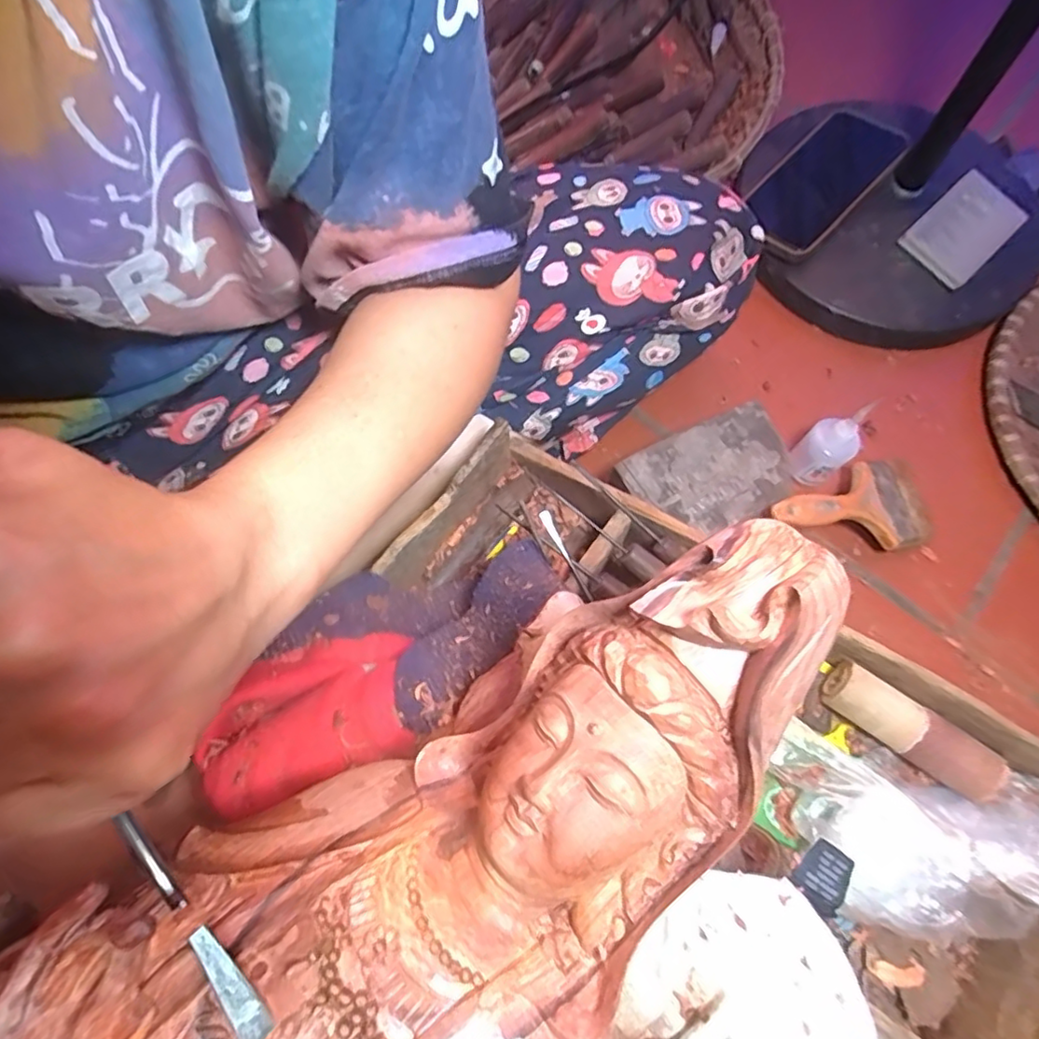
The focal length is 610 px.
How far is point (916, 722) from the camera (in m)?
0.33
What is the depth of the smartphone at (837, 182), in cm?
53.9
